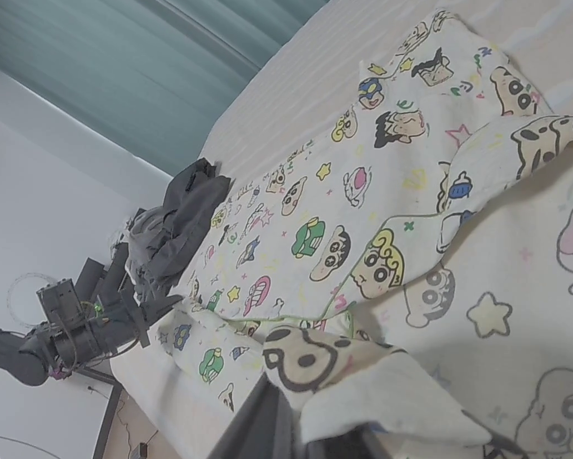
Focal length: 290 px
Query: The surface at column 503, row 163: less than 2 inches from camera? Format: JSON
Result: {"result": false}
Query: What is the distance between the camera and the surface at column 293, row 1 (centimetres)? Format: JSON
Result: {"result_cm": 124}
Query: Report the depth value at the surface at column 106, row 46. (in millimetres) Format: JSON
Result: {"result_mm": 1574}
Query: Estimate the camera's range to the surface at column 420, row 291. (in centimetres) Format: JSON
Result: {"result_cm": 17}
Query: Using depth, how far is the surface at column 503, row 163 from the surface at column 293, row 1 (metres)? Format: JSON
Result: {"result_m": 1.60}
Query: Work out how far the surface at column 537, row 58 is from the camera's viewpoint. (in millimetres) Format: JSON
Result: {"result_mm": 149}
